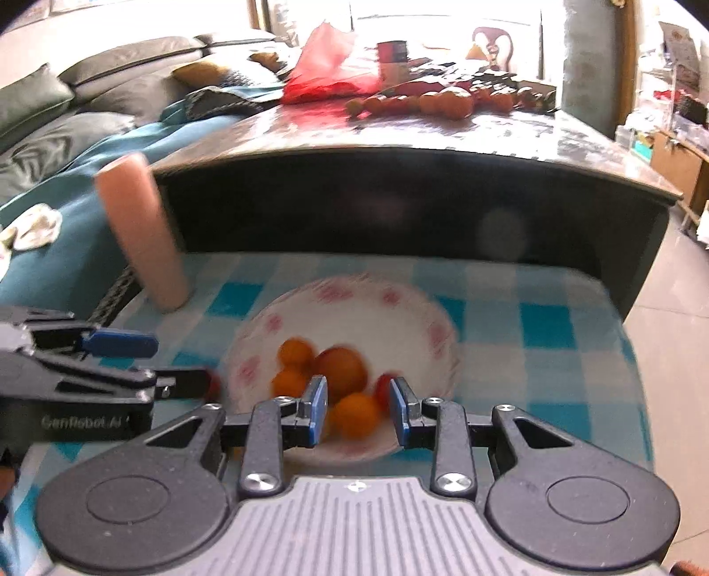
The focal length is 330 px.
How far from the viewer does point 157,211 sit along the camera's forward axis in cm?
29.6

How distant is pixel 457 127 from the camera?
325 mm

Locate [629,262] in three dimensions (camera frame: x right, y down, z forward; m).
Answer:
(0.317, -0.053, 0.283)

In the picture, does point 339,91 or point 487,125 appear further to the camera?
point 339,91

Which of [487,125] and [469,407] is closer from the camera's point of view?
[469,407]

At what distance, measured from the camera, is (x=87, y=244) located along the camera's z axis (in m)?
0.297

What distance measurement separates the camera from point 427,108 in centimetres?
38.3

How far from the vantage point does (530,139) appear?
0.954 ft

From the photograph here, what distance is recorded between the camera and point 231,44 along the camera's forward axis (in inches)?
54.00

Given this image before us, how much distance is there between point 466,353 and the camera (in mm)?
277

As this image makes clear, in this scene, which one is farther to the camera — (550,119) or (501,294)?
(550,119)

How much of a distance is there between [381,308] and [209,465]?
0.825 ft

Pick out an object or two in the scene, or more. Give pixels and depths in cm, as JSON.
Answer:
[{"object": "bowl", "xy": [426, 310], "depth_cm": 28.2}]

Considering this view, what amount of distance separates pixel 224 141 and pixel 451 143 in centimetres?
31.0

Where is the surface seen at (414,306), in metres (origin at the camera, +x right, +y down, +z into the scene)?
(0.052, -0.001, 0.292)

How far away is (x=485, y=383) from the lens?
0.828 feet

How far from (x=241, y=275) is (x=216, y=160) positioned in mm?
147

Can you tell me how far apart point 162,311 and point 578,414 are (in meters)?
0.457
